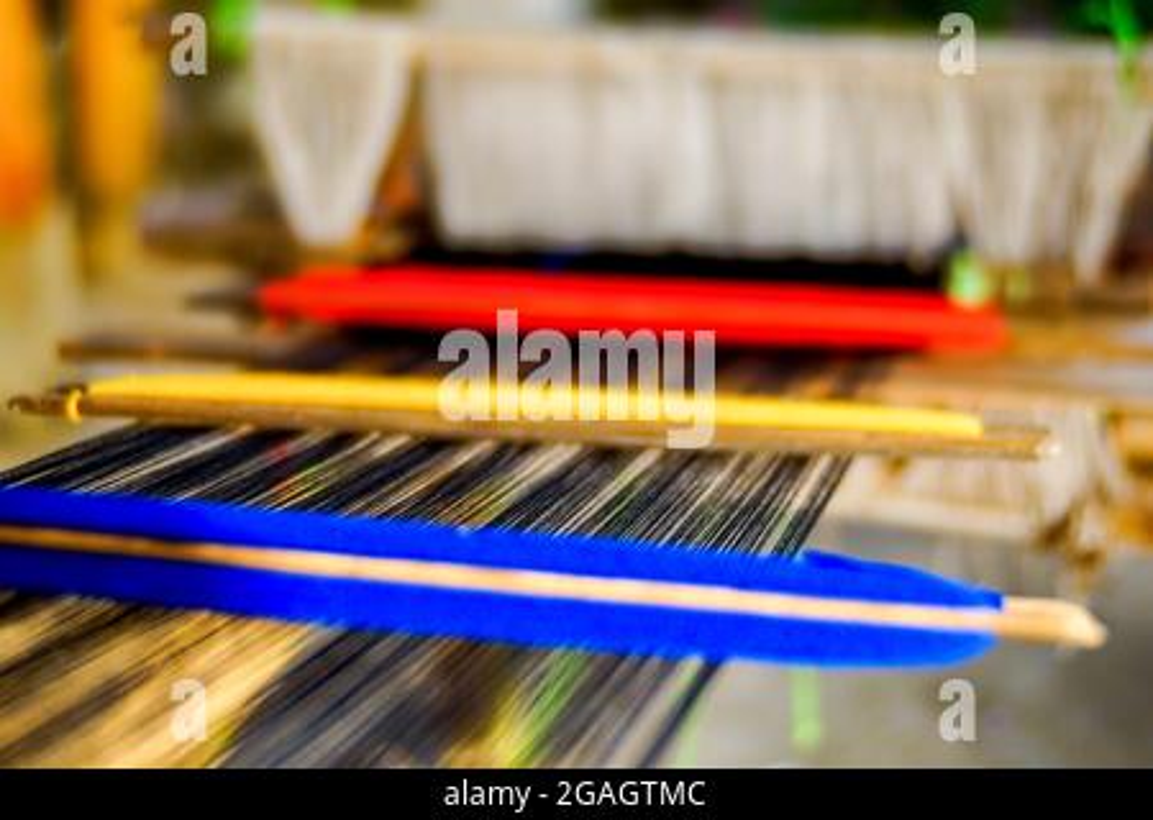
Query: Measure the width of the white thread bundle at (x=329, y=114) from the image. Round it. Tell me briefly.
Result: I'd estimate 12 cm.
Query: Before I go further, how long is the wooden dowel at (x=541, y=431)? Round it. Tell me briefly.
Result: Around 65 cm long.
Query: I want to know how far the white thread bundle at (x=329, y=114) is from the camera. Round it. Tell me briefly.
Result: Its depth is about 187 cm.
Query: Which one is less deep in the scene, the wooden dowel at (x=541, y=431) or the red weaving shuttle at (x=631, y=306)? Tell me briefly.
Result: The wooden dowel is nearer the lens.
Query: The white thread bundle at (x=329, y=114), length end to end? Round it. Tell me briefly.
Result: close to 19 cm
